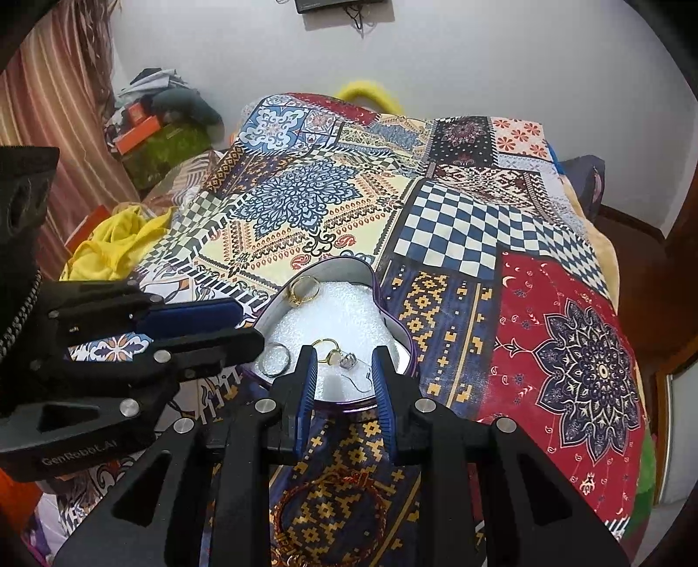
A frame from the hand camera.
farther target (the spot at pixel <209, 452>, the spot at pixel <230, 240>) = The spot at pixel <230, 240>
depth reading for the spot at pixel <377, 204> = 24 centimeters
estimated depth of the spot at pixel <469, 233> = 21 centimeters
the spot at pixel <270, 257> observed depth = 23 centimeters
